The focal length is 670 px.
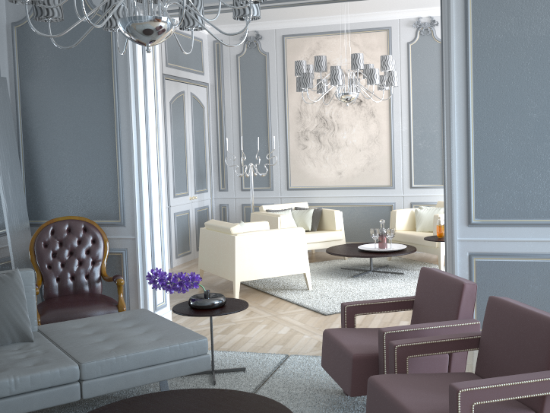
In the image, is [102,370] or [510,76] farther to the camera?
[510,76]

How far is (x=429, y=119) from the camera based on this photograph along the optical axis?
752 centimetres

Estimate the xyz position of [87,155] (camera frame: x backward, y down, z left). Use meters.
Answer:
(-4.71, -0.35, 1.30)

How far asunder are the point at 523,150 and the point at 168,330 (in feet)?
7.32

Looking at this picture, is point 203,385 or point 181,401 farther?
point 203,385

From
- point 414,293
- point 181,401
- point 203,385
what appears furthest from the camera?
point 414,293

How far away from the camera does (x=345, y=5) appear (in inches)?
281

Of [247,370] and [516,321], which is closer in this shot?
[516,321]

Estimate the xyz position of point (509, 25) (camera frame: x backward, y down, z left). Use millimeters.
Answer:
(-3808, -1041, -1349)

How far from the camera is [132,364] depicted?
2.97 metres

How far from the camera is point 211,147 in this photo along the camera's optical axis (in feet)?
27.4

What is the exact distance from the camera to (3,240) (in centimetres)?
454

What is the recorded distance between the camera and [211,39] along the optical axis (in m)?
8.22

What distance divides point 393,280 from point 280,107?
2856 mm

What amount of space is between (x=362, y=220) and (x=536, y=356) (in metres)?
5.57

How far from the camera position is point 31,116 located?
15.8 ft

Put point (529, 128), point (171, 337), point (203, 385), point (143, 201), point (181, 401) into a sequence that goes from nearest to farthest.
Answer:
point (181, 401), point (171, 337), point (203, 385), point (529, 128), point (143, 201)

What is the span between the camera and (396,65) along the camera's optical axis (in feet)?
24.9

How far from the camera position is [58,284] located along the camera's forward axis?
4446mm

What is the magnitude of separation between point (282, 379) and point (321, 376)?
0.69 feet

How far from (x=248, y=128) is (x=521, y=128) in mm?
4705

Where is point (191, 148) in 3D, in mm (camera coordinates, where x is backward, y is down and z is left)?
(-7804, -668, 959)

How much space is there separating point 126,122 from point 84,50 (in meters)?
0.58
